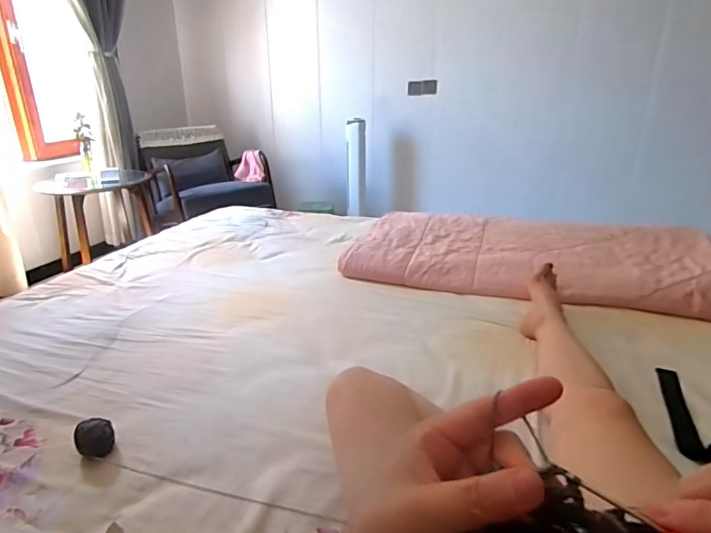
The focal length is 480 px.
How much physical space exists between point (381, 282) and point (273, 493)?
70.2 cm

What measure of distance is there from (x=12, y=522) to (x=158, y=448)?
20.2 centimetres

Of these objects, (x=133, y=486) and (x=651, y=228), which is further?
(x=651, y=228)

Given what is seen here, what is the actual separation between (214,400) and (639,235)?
122.4cm

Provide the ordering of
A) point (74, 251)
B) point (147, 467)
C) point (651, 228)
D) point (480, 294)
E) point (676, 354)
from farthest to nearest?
point (74, 251)
point (651, 228)
point (480, 294)
point (676, 354)
point (147, 467)

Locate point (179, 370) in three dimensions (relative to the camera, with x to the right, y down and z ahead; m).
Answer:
(-0.355, 0.210, 0.926)

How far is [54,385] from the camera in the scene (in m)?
0.876

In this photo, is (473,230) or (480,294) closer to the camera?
(480,294)

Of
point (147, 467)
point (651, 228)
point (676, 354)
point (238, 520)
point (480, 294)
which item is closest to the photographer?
point (238, 520)

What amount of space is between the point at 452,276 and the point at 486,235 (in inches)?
9.77

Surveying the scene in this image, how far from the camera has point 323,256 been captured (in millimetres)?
1465

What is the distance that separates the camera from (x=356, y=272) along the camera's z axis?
1.309 m

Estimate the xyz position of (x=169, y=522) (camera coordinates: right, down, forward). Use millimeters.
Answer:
(-247, 338, 609)

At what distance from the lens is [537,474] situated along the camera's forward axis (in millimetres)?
203

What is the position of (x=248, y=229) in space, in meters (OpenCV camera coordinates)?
(-0.398, -0.133, 1.717)

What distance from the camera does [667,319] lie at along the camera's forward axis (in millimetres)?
1107

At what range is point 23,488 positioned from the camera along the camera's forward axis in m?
0.643

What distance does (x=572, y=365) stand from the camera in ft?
2.626

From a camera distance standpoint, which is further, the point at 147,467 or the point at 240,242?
the point at 240,242

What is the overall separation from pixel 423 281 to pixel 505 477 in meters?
1.055

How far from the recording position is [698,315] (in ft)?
3.598

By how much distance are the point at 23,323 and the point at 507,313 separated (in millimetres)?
1128

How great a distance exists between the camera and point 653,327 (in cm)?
107.1
